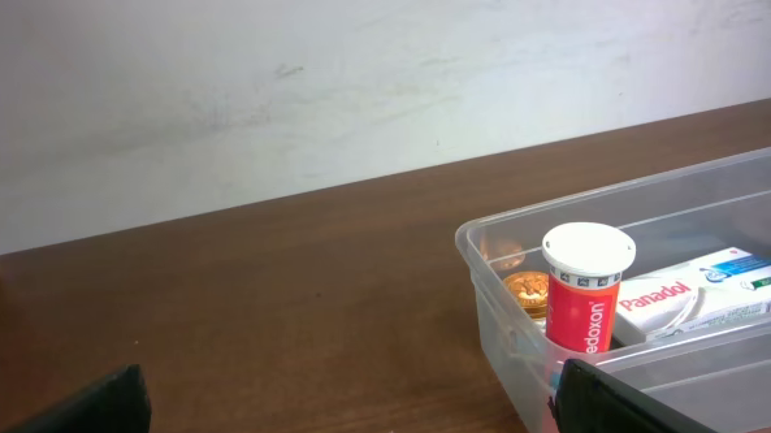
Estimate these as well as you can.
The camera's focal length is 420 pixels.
TCP lateral offset to the white cap (centimetres; positive means right): 9.6
TCP lateral offset to the container at [691, 209] (centimetres; positive means right): 24.2
the container at [691, 209] forward distance from tips along the approach axis (centimetres): 20.8
